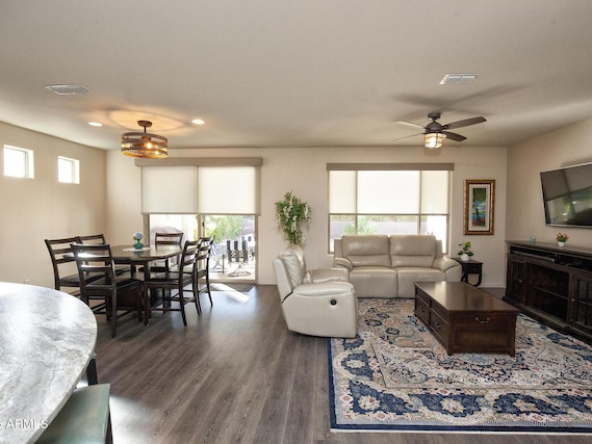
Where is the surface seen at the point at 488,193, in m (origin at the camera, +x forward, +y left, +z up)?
(5.49, -3.58, 0.52)

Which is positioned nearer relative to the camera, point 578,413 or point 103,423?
point 103,423

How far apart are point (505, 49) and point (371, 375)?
280 centimetres

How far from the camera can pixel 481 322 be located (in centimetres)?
282

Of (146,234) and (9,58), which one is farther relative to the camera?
(146,234)

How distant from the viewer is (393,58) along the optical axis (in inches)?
96.3

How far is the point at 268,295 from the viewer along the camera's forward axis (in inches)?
200

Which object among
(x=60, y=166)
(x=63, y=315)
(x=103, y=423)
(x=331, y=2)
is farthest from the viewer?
(x=60, y=166)

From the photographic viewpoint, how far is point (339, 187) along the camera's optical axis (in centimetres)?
582

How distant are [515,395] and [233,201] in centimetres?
500

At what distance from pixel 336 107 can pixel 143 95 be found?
7.03 feet

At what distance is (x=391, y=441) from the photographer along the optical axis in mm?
1820

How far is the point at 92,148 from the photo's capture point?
19.6 feet

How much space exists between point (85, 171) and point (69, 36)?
14.2 feet

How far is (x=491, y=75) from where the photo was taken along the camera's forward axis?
8.85 ft

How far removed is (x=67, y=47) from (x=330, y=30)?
6.59 feet

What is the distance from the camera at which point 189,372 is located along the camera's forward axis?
8.69ft

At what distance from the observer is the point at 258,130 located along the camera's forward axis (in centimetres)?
467

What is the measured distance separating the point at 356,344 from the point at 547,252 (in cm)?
280

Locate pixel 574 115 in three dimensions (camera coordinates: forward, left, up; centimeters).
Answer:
(370, -352, 134)

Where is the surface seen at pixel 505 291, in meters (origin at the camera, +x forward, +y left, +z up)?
(5.11, -3.62, -1.21)

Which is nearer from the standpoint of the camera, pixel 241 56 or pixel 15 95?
pixel 241 56

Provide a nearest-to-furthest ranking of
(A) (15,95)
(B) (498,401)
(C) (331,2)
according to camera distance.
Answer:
(C) (331,2) < (B) (498,401) < (A) (15,95)
